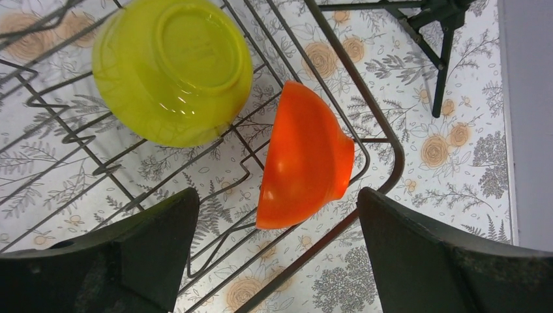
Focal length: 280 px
Depth of the surface at (36, 133) from the viewer? Roughly is fine. 10 inches
In this picture, how far from the camera is the surface at (427, 102)? Roughly is fine. 13 inches
What's the depth to the surface at (201, 295)? Roughly is fine. 12 inches
I wonder if the surface at (411, 234) is further away from the camera than the surface at (468, 271). (Y/N) Y
Give the 3D distance separating the surface at (468, 271) and the surface at (201, 295). Roughly is fine. 11 inches
Give the depth of the surface at (398, 238) relative to the camera. Roughly is fine. 4 inches
